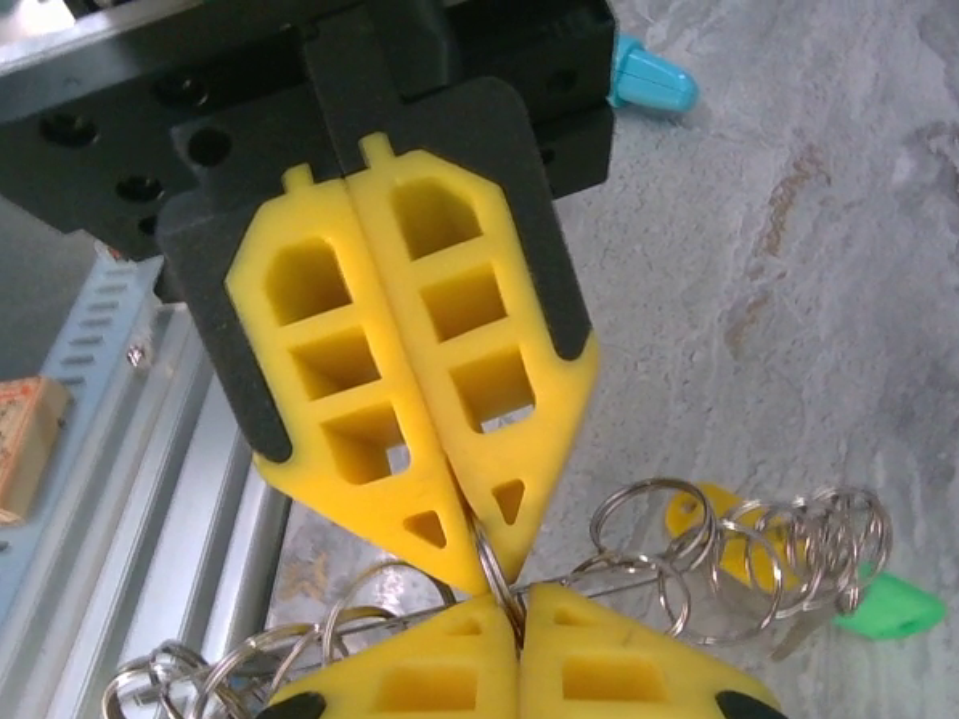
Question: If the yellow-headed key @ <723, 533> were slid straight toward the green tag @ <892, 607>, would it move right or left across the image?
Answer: right

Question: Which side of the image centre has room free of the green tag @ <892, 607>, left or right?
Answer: left

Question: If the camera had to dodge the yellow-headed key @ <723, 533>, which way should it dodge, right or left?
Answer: left

